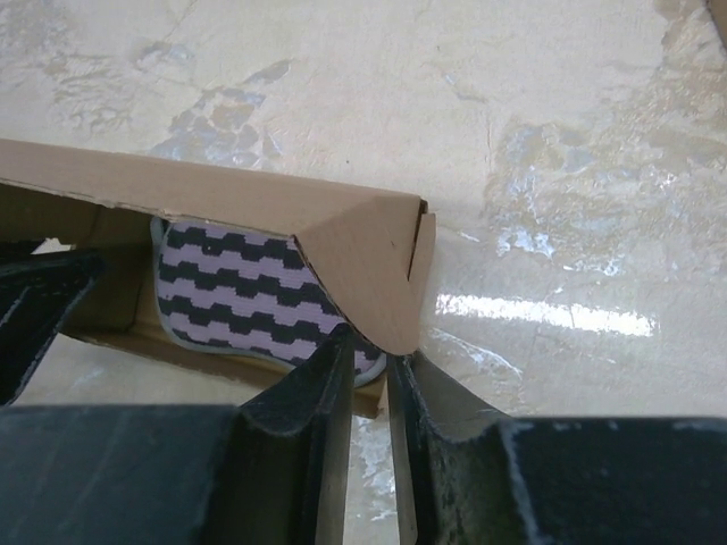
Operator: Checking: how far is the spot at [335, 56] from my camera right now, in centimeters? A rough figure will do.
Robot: 29 cm
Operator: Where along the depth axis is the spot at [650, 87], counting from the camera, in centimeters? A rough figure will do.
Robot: 24 cm
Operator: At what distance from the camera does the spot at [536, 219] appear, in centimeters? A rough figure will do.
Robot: 24 cm
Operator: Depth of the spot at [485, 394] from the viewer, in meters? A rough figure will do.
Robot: 0.23 m
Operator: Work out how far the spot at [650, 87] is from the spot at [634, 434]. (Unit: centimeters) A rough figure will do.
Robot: 27 cm
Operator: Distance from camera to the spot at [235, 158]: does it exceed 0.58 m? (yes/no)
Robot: no
